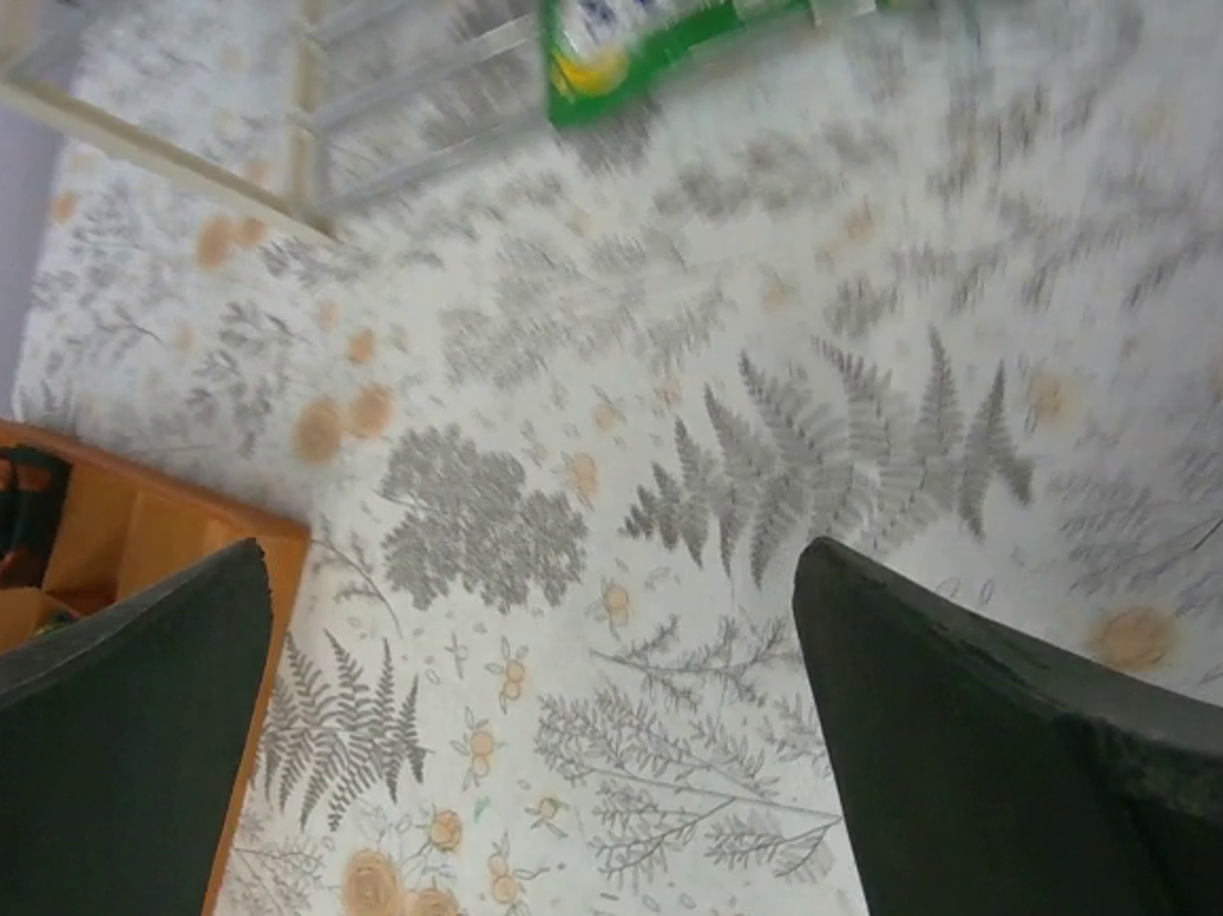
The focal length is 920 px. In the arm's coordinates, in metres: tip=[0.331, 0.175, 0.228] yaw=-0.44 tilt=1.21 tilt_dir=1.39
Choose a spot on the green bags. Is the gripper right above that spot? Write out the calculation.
Green bags: pixel (667, 1)
Going straight down, the gripper lands at: (885, 625)
Offset right in the picture ≈ -0.047 m
Offset up in the picture ≈ 0.247 m
Picture right, in the arm's axes = (cos(yaw), sin(yaw)) = (cos(-0.44), sin(-0.44)) = (0.905, -0.426)
Picture up, in the arm's axes = (-sin(yaw), cos(yaw)) = (0.426, 0.905)
Move = offset right × picture right + offset up × picture up = -0.047 × (0.905, -0.426) + 0.247 × (0.426, 0.905) = (0.063, 0.244) m
Goal = tip + move = (0.331, 0.175) + (0.063, 0.244) = (0.394, 0.419) m
Distance to move = √(0.063² + 0.244²) = 0.252 m
Lined up (within 0.02 m)? 0.252 ≥ 0.02, so no
